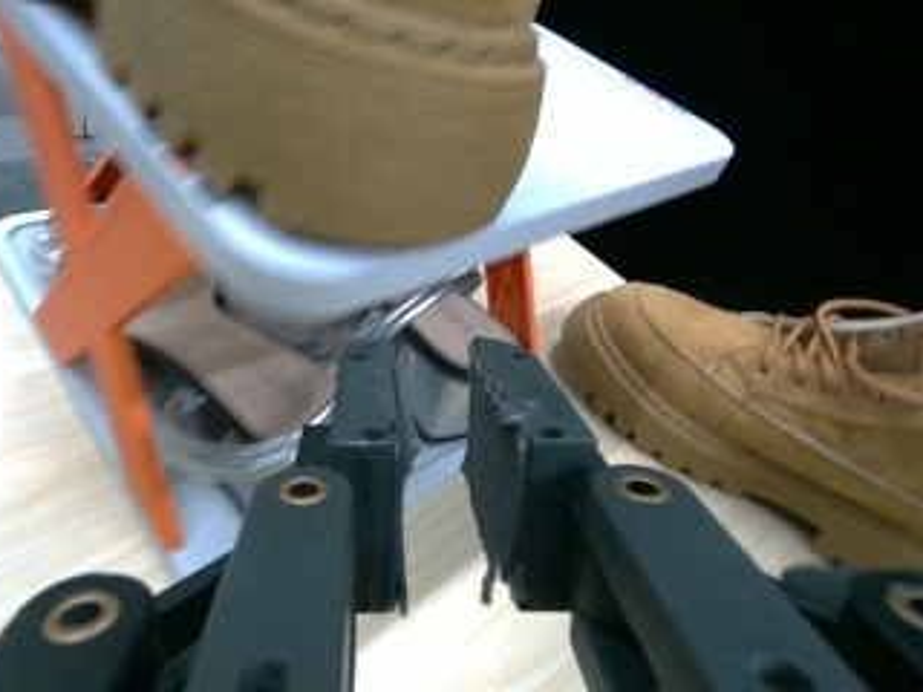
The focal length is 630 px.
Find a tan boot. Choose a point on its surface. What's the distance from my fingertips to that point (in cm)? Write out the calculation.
Where the fingertips would meet: pixel (436, 387), depth ≈ 11.4 cm
Tan boot: pixel (347, 108), depth ≈ 12.3 cm
Ahead = object depth − fingertip depth = 12.3 − 11.4 = 0.9 cm
Right of the fingertips ≈ -1.7 cm
Down from the fingertips ≈ -5.4 cm
Total distance = √(ahead² + right² + down²) = √(0.9² + (-1.7)² + (-5.4)²) = 5.7 cm
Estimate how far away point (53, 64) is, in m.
0.178
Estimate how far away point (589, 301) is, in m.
0.396
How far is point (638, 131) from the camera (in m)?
0.247
